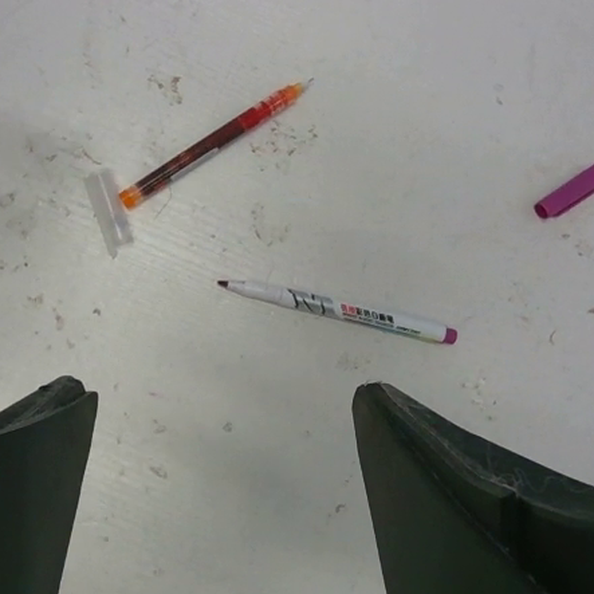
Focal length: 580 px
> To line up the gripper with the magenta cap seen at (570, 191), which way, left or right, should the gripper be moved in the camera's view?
right
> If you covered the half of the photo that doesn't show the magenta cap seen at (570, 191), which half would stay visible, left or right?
right
